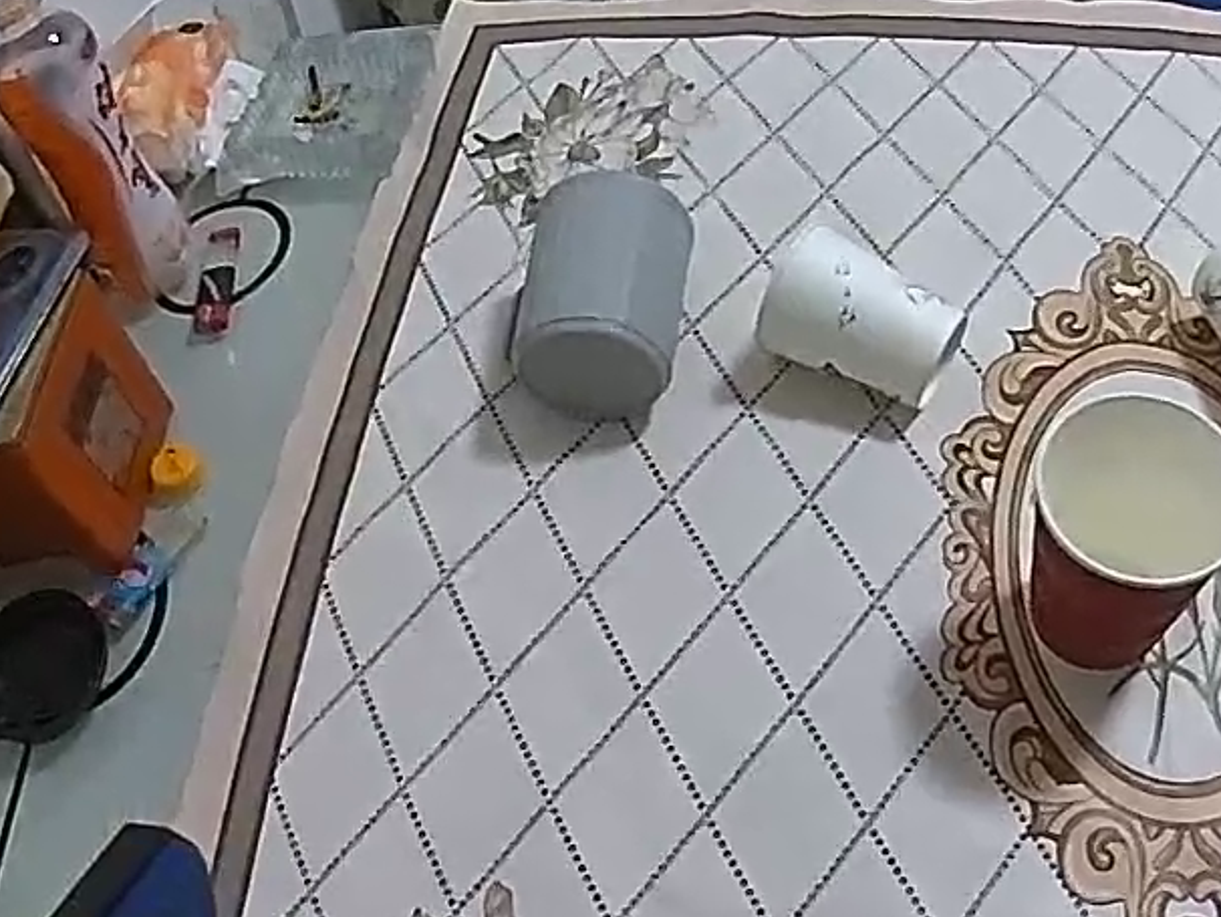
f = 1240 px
Operator: Which way do you tap the lettered white cup at (835, 309), right or left in this view, to close the gap between it and the red paper cup at (1137, 480)?
Robot: right
Operator: If a visual-servo error is the grey cup at (601, 317)'s pixel position minus the red paper cup at (1137, 480)'s, does the x part of that error point left or right?
Robot: left
Operator: If this photo were flipped top-to-bottom, would the grey cup at (601, 317) appear to the right or left of the lettered white cup at (835, 309)?
Robot: left
